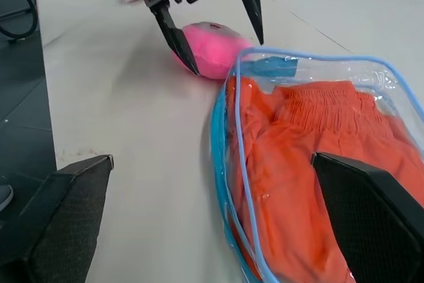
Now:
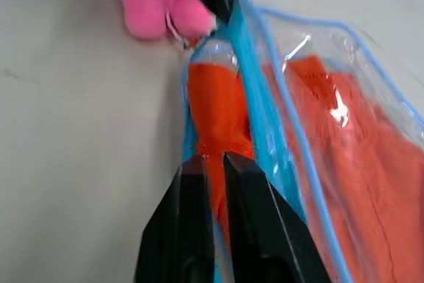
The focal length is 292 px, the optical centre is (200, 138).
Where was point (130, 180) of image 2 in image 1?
[178, 234]
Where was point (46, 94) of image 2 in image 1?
[115, 165]
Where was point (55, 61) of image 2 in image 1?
[121, 138]
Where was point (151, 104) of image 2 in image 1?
[194, 168]
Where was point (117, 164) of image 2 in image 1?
[168, 220]
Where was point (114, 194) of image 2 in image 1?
[166, 246]
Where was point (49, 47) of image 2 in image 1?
[117, 127]
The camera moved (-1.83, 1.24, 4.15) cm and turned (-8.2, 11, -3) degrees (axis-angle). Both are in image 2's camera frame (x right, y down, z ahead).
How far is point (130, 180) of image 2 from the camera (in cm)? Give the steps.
Match in image 1: (178, 234)
Lens distortion: small
Without the rotation = (178, 234) rotated by (8.2, -11, 3) degrees = (118, 189)
Shift in x = 118 - 130 = -12 px
Pixels from centre = 118 - 200 = -82 px
Depth = (focal length * move right - pixels from centre * move ahead) / shift = (292 * (-1.83) - (-82) * 4.15) / (-12) = (-534.36 - (-340.3)) / (-12) = -194.06 / (-12) = 16.2 cm
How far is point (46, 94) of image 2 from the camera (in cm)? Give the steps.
Match in image 1: (115, 165)
Lens distortion: small
Without the rotation = (115, 165) rotated by (8.2, -11, 3) degrees = (50, 117)
Shift in y = 117 - 94 = 23 px
Pixels from centre = 117 - 138 = -21 px
Depth = (focal length * move down - pixels from centre * move ahead) / shift = (292 * 1.24 - (-21) * 4.15) / 23 = (362.08 - (-87.15)) / 23 = 449.23 / 23 = 19.5 cm
